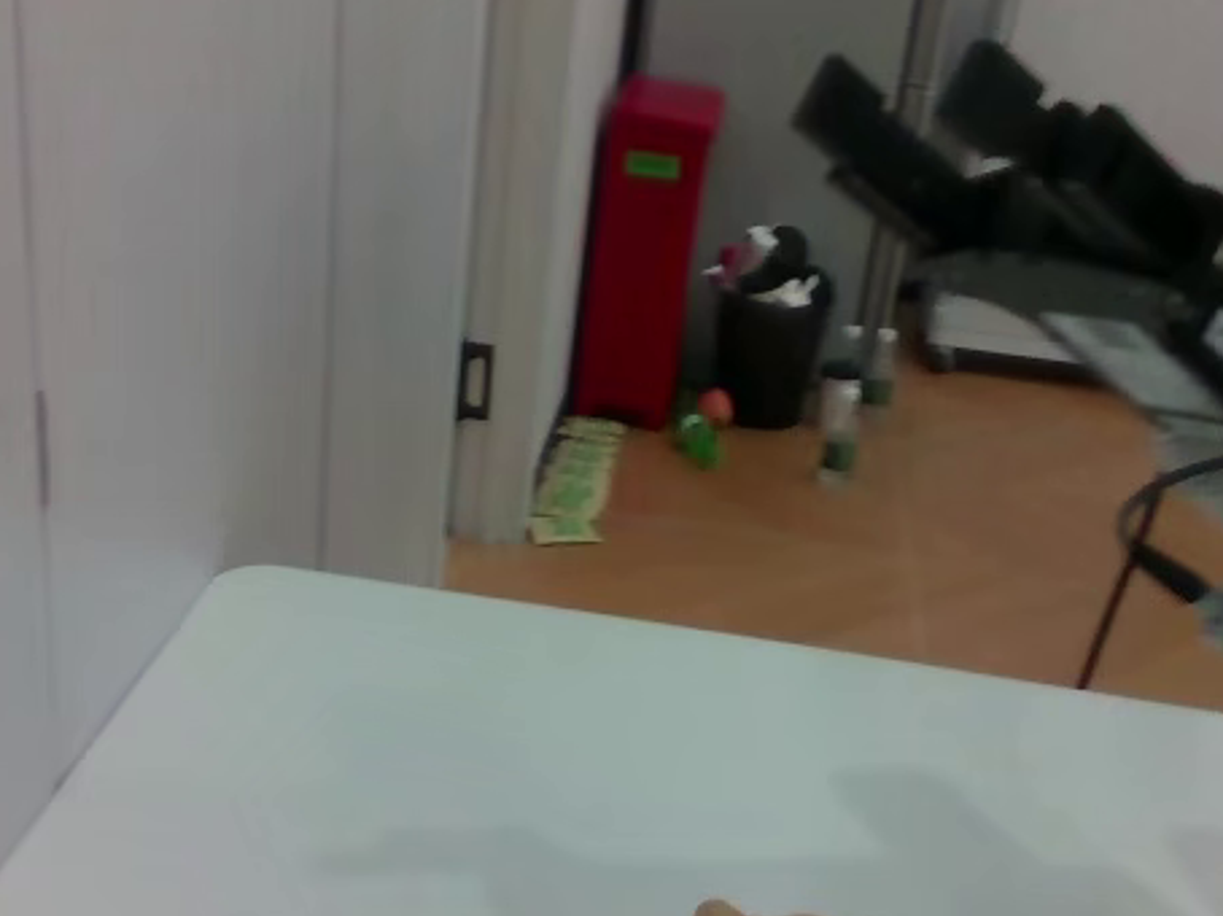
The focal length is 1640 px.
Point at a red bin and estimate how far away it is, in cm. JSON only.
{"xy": [661, 130], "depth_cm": 252.7}
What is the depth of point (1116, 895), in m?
0.629
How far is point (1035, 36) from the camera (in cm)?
285.5
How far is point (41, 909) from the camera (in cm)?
56.5
